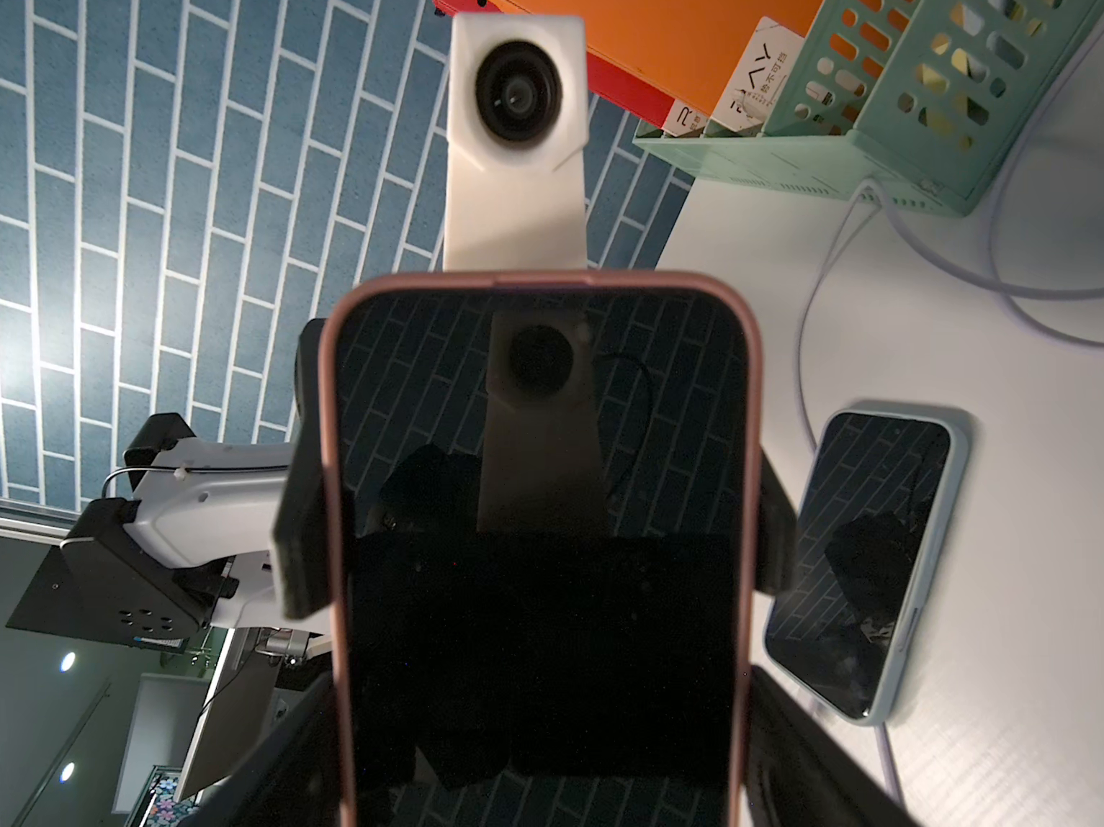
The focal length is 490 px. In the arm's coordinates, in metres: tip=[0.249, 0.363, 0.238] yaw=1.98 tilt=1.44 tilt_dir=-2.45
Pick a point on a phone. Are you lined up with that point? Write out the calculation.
Phone: at (889, 462)
Going straight down, the gripper lands at: (527, 683)
Gap right in the picture ≈ -0.007 m, ignoring height (the point only appears right of the landing spot because of the viewpoint)
Gap up in the picture ≈ 0.135 m
Picture right, in the arm's axes = (cos(yaw), sin(yaw)) = (cos(1.98), sin(1.98)) = (-0.398, 0.917)
Picture up, in the arm's axes = (-sin(yaw), cos(yaw)) = (-0.917, -0.398)
Move = gap right · picture right + gap up · picture up = -0.007 · (-0.398, 0.917) + 0.135 · (-0.917, -0.398) = (-0.121, -0.060) m
Target = tip + move = (0.249, 0.363) + (-0.121, -0.060) = (0.128, 0.303) m
Length of the move = √((-0.121)² + (-0.060)²) = 0.135 m
Lined up (within 0.02 m)? 0.135 ≥ 0.02, so no
